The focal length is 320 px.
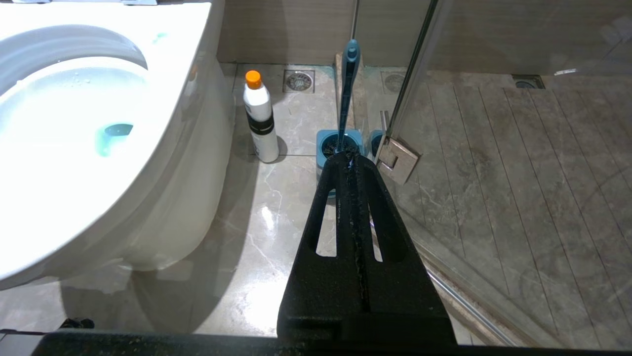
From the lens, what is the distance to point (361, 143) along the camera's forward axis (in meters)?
0.69
